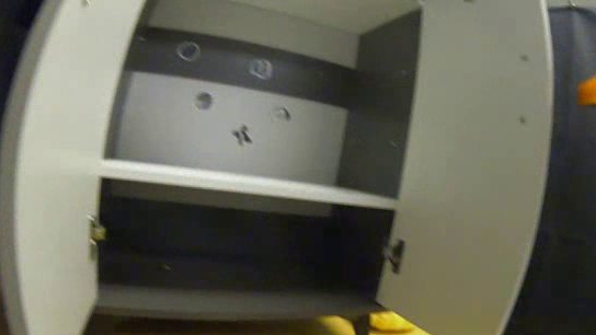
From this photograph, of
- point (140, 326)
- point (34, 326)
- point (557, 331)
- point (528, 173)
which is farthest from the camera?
point (557, 331)

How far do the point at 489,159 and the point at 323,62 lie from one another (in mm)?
526

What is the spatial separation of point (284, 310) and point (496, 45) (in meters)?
0.555

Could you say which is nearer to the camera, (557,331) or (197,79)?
(197,79)

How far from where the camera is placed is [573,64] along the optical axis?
109.1 cm

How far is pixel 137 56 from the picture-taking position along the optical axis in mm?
652

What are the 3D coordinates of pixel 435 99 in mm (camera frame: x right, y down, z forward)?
(224, -132, 537)

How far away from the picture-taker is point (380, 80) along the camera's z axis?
731 millimetres

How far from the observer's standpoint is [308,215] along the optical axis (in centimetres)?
81.2

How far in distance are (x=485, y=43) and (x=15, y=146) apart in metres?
0.564

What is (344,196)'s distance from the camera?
53.2 cm

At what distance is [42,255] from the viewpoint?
0.682 feet

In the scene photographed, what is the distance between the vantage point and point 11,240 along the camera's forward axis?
0.526 ft

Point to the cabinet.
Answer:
(251, 180)

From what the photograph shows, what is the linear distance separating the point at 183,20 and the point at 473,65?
590 millimetres

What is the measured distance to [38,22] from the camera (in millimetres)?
157

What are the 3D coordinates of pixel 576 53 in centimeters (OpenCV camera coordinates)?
(115.7, -59.8, 106.0)

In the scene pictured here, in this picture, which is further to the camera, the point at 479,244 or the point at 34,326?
the point at 479,244
